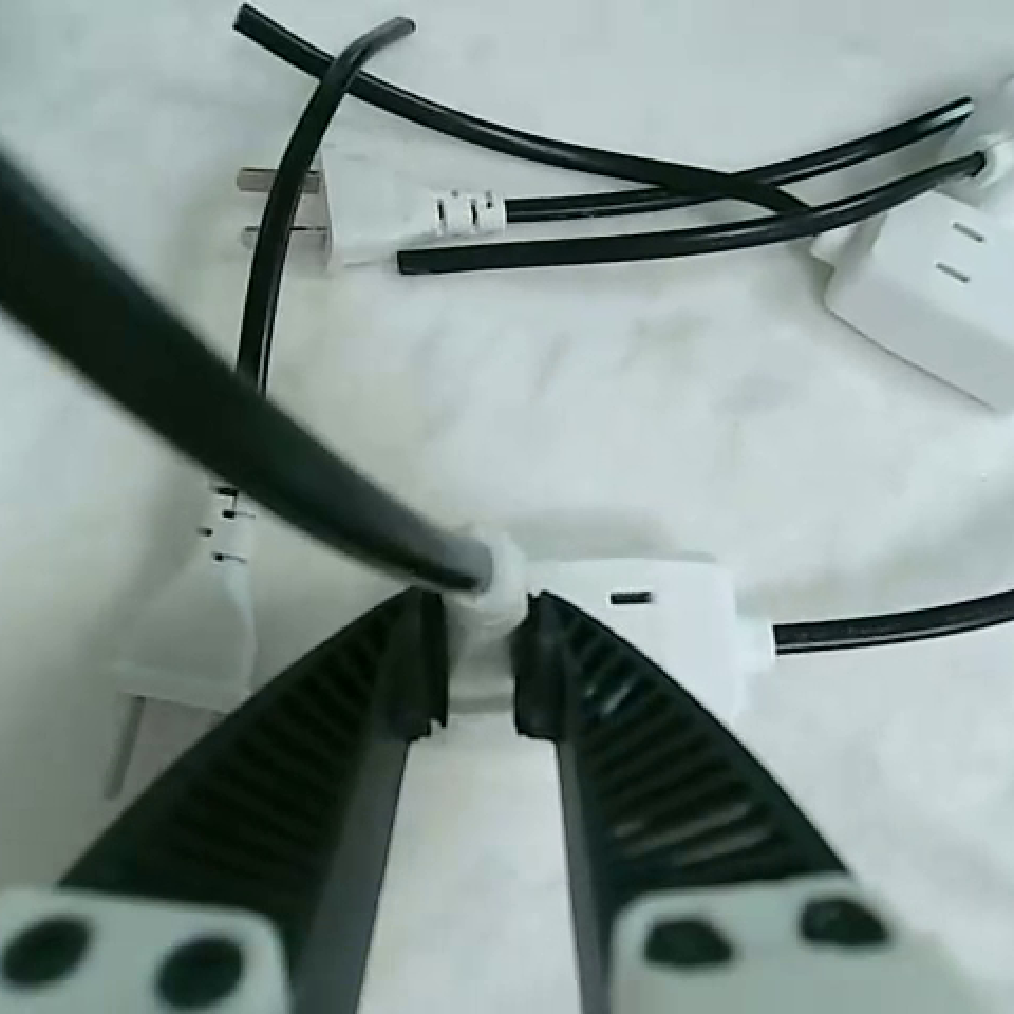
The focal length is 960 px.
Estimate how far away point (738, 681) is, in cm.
16.1
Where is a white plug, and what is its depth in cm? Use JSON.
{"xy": [491, 575], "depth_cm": 12.4}
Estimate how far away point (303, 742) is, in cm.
10.4
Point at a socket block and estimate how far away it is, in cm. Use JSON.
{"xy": [668, 620], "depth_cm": 16.1}
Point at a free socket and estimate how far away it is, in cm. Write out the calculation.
Location: (953, 294)
Endpoints: (917, 367), (996, 220)
Span in the image = √((996 - 917)² + (367 - 220)²) = 167 px
Physical span ≈ 3.4 cm
Depth = focal length × physical span / span in the image = 960 × 3.4 / 167 = 19.5 cm
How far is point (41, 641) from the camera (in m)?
0.166
